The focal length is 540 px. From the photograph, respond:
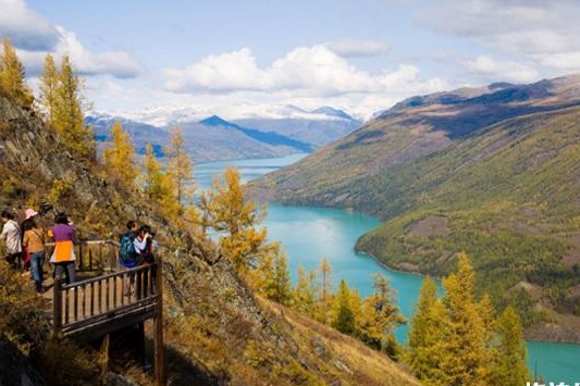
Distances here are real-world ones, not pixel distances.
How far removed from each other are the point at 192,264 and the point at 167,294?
5.29m

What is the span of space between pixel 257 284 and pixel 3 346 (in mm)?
42560

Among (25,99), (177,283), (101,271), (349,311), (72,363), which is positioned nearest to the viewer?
(72,363)

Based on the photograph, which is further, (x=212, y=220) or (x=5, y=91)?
(x=212, y=220)

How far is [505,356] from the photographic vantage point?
5170 cm

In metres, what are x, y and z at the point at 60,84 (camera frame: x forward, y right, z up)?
(53.43, -22.91, 10.85)

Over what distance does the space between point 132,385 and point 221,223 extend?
34899 millimetres

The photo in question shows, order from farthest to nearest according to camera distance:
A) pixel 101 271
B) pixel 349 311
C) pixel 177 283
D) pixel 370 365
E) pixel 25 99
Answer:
pixel 349 311
pixel 370 365
pixel 25 99
pixel 177 283
pixel 101 271

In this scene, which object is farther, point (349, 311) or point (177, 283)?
point (349, 311)

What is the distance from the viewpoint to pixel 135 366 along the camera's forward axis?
14823mm

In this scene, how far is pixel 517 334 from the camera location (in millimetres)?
53057

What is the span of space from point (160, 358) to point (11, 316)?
5.20m

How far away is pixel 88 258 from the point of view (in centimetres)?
1979

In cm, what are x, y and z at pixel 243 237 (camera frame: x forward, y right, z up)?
(4732, -411, -391)

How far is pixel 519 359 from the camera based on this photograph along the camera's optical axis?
5164 centimetres

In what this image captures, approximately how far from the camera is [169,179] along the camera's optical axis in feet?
171

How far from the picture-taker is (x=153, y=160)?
52893mm

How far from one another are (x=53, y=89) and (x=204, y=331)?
128 ft

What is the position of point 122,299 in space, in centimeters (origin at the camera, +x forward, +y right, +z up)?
(1387, -433, -275)

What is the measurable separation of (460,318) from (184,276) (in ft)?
98.4

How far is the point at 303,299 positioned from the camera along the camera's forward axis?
7871cm

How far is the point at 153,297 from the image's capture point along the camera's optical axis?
1473 centimetres

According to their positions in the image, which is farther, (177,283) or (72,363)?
(177,283)
